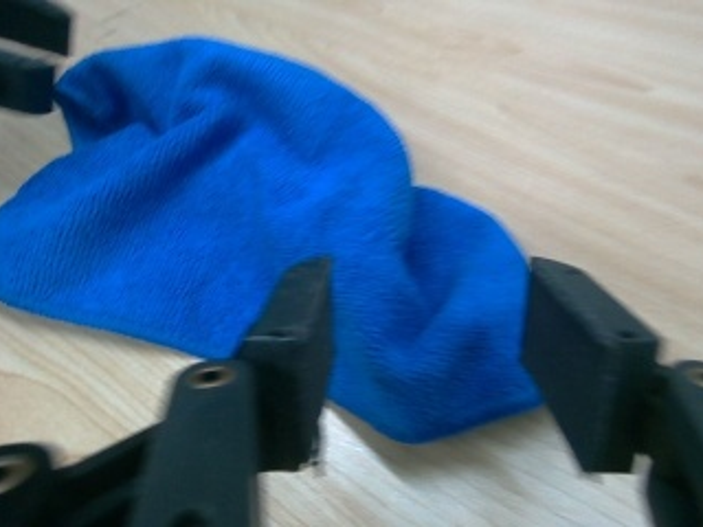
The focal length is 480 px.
please estimate depth for the spot at pixel <394, 400>
[A] 1.4 cm [B] 6.4 cm [C] 13.7 cm [D] 3.0 cm
[C]
Next, the distance between the spot at pixel <394, 400> and the spot at pixel <18, 47>.
[A] 123.6 cm [B] 24.1 cm [C] 71.7 cm [D] 41.6 cm
[B]
The spot at pixel <313, 407> — depth?
[A] 7.7 cm [B] 12.2 cm
[A]
How far away does the spot at pixel <565, 497> sit from the point where this was shot?
[A] 8.2 cm [B] 12.8 cm [C] 5.2 cm
[B]
For this image, determine the depth of the spot at pixel <622, 146>.
[A] 9.4 cm [B] 20.6 cm
[B]
Is the separation between the spot at pixel <18, 47> and the camera under 18 cm?
[A] Yes [B] No
[B]
What is the depth value of the spot at pixel <407, 187>?
[A] 31.1 cm [B] 16.5 cm
[B]
